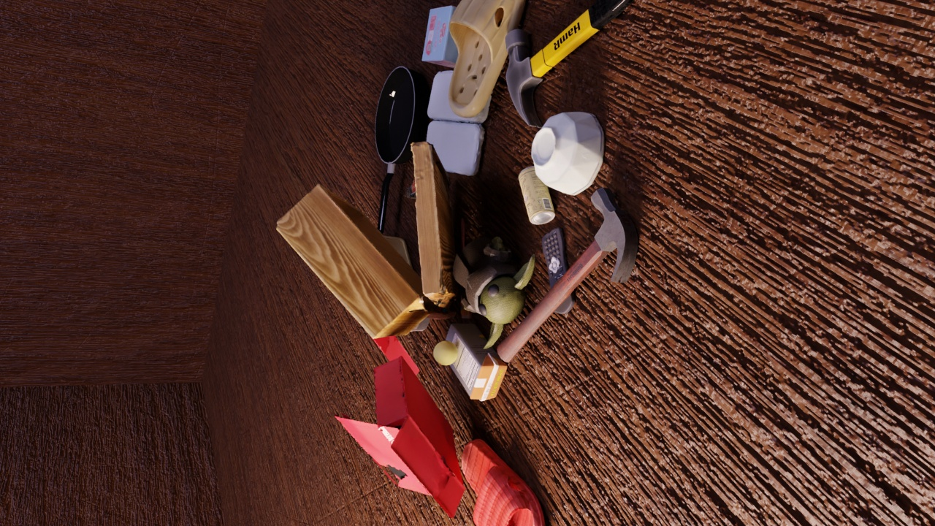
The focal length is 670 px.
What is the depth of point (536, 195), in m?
0.968
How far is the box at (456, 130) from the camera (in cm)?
123.1
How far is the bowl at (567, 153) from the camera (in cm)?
92.5
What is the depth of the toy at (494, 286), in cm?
104.8
